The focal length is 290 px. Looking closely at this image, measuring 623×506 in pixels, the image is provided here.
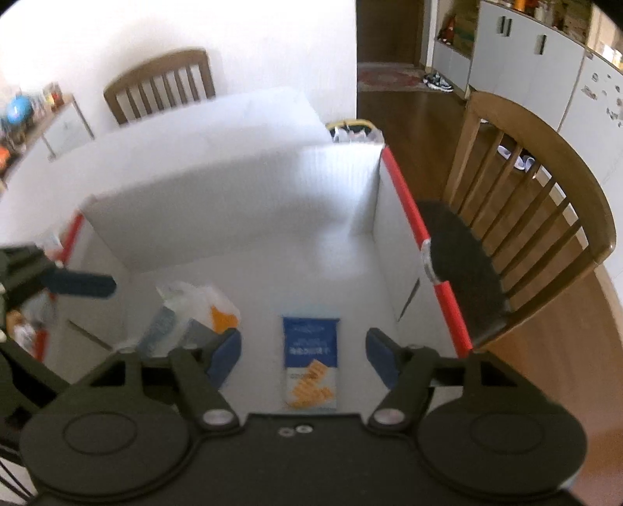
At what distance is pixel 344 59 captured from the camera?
39.71 inches

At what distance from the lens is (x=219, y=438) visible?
4.8cm

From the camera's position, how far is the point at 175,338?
19.1 cm

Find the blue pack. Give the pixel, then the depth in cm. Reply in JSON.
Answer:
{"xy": [310, 364], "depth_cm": 21.1}

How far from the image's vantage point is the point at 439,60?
2.044 meters

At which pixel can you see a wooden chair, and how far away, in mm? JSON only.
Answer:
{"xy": [526, 218], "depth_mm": 494}

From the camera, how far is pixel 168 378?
3.11 inches

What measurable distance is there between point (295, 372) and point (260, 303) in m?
0.077

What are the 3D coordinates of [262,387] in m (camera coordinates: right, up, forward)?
(-0.035, -0.102, 0.218)

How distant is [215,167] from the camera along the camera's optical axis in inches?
8.17

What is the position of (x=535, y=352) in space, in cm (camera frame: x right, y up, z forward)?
(92.0, -35.8, 84.0)

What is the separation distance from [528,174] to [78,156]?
1019 mm

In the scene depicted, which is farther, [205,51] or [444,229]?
[205,51]

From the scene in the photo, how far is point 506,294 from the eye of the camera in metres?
0.570

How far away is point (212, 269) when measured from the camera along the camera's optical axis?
0.283 m

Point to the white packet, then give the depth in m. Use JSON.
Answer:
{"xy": [195, 315], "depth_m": 0.204}

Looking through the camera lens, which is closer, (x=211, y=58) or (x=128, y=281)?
(x=128, y=281)

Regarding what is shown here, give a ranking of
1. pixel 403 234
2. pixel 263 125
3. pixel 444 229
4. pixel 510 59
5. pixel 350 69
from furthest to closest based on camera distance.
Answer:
1. pixel 510 59
2. pixel 350 69
3. pixel 444 229
4. pixel 263 125
5. pixel 403 234

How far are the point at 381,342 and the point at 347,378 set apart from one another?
120mm

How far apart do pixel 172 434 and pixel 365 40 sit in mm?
3007
